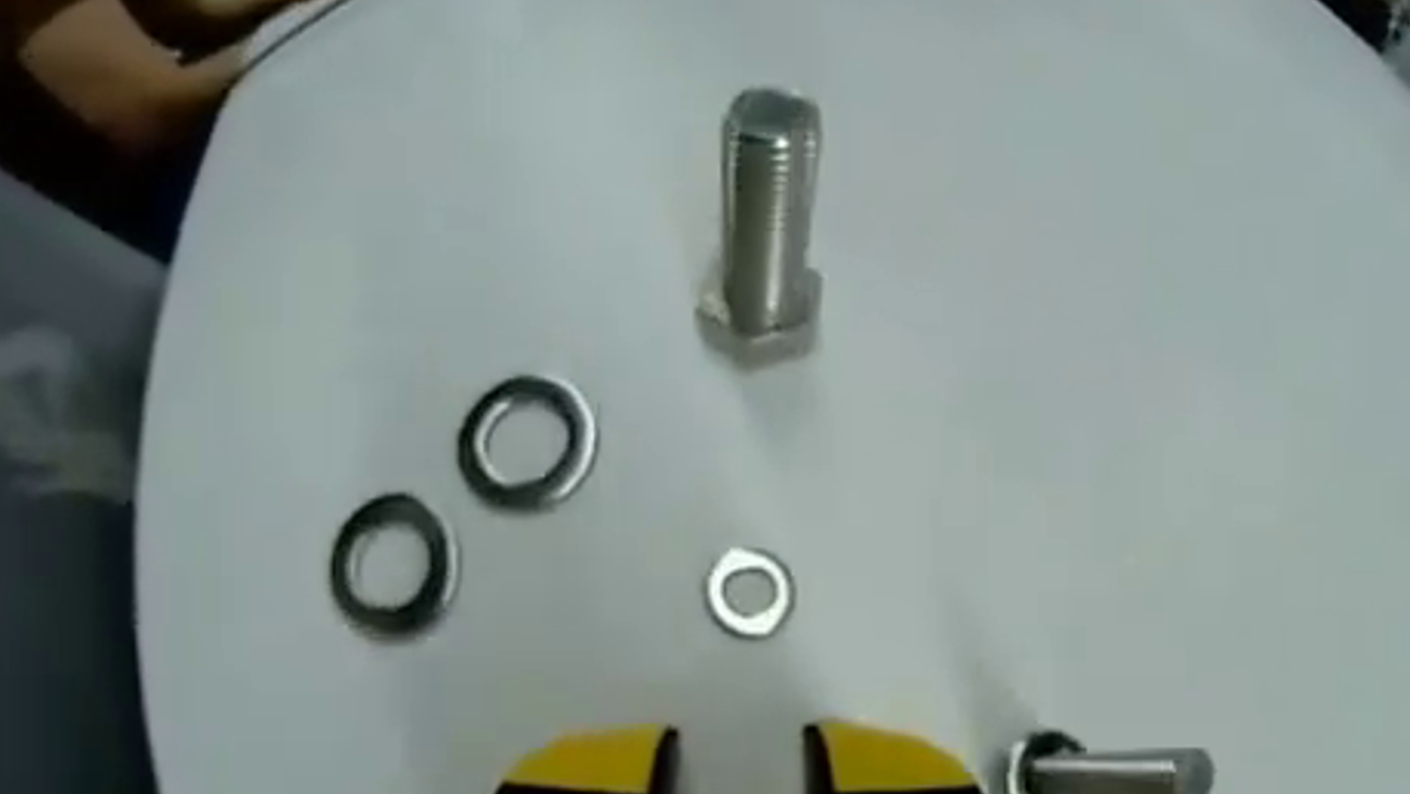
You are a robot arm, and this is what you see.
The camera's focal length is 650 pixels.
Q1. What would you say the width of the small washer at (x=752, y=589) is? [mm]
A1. 20

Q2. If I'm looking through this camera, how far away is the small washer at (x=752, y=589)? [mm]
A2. 141

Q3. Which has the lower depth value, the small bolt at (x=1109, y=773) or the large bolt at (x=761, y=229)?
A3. small bolt

